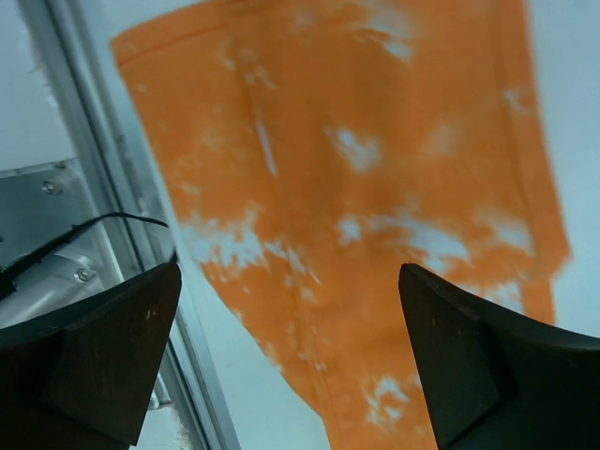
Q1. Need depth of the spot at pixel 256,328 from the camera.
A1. Around 249 millimeters.

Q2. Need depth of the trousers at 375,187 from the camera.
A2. Around 214 millimeters.

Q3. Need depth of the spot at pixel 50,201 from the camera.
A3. Around 227 millimeters.

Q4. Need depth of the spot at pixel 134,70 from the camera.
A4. Around 203 millimeters.

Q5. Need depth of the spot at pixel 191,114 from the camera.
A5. Around 209 millimeters.

